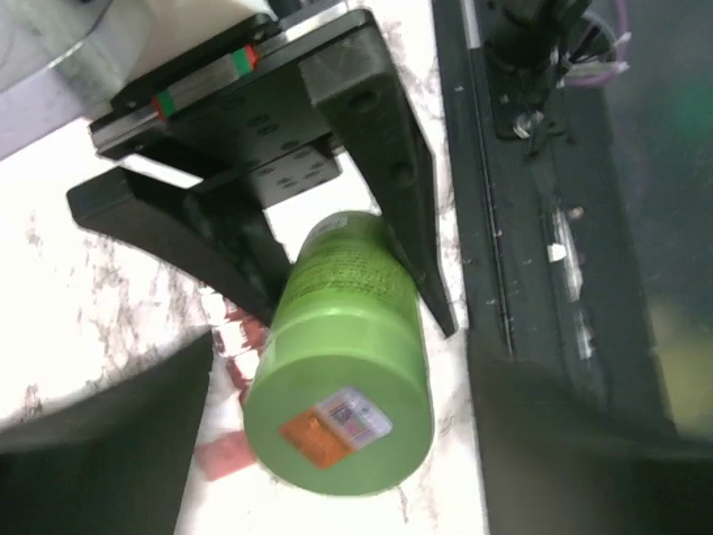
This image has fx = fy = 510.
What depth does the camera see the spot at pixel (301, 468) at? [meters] around 0.137 m
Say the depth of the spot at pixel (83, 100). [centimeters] around 8.7 cm
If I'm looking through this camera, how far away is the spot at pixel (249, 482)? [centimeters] around 41.3 cm
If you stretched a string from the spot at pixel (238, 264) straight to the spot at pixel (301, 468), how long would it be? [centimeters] around 7.2 cm
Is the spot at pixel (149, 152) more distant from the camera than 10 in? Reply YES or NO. NO
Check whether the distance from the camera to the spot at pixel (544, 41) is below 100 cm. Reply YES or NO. YES
